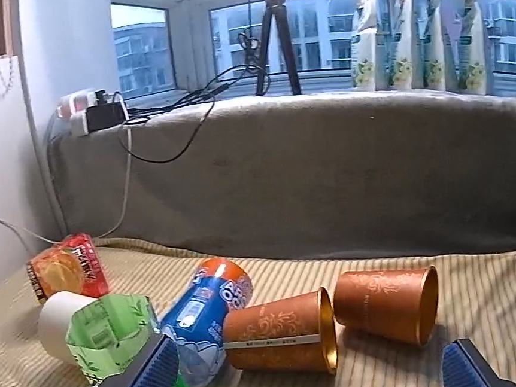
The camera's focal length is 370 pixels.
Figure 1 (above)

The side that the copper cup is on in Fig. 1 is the right.
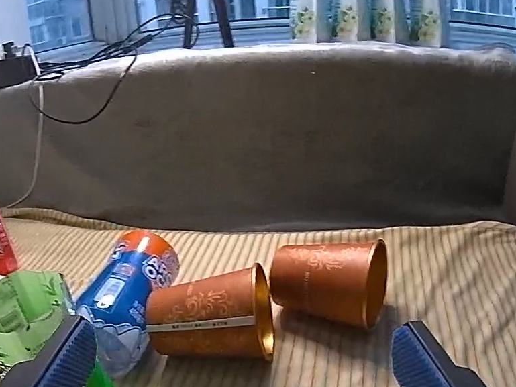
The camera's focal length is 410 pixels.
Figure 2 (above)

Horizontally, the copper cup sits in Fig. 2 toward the right.
